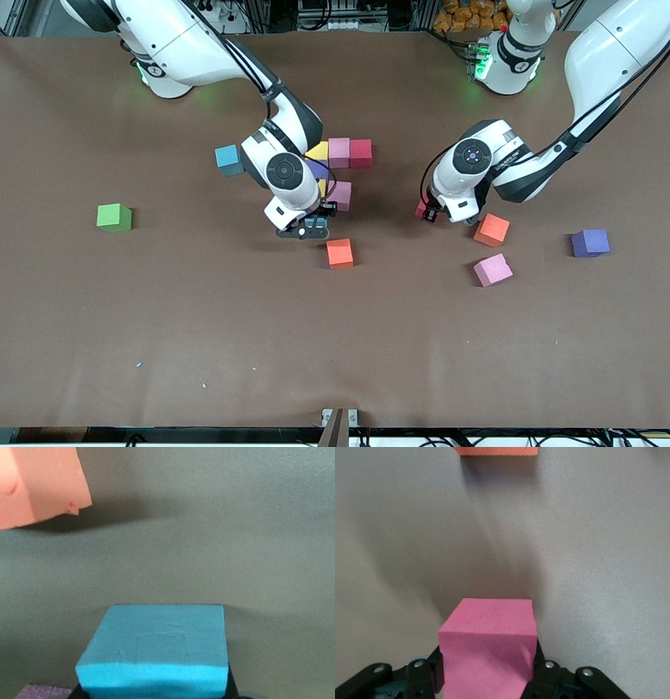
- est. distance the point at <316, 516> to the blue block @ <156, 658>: 10.2 centimetres.
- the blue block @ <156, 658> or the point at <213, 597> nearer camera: The blue block @ <156, 658>.
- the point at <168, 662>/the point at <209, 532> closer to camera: The point at <168, 662>.
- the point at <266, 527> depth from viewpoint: 15.6 centimetres.
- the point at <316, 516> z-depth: 15.2 centimetres.
